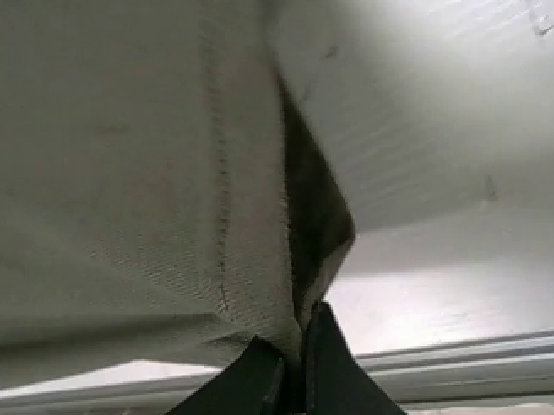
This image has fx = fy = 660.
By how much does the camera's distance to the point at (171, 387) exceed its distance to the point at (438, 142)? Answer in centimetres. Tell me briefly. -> The gap is 17.7 cm.
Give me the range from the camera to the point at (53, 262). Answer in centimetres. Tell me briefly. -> I'd say 24.0 cm.
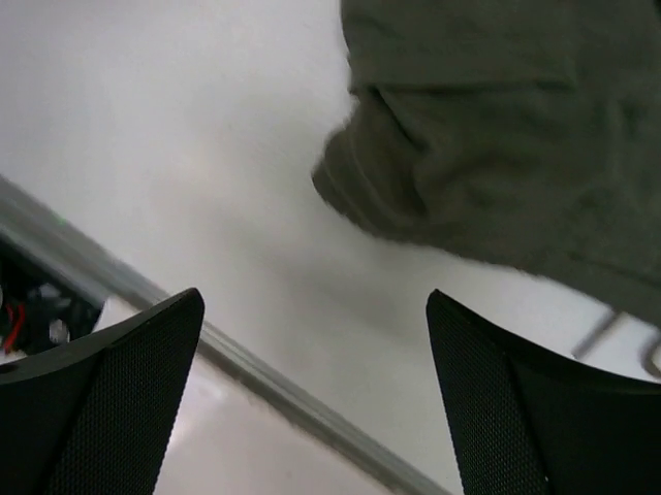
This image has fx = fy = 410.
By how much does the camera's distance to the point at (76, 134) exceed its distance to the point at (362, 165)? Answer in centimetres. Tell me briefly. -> The gap is 4.3 cm.
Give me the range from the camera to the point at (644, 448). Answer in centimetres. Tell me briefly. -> I'd say 5.1 cm.
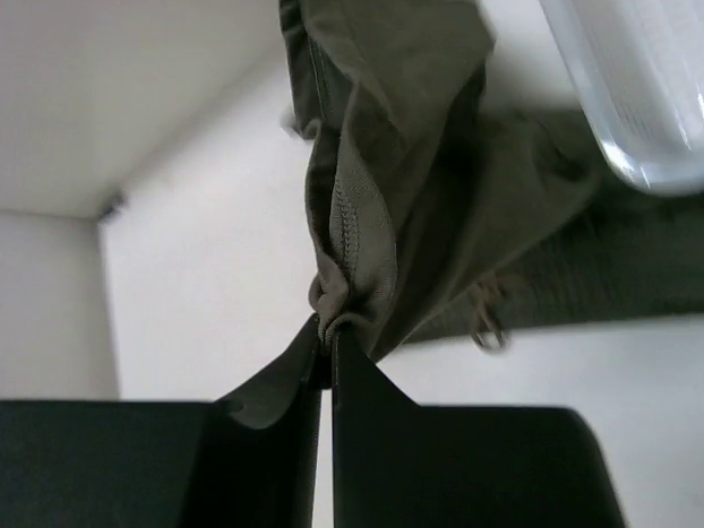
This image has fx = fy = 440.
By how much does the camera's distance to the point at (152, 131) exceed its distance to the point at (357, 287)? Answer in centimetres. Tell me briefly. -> The gap is 55.5 cm.
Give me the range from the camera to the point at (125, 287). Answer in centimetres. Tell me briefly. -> I'd say 82.4 cm.
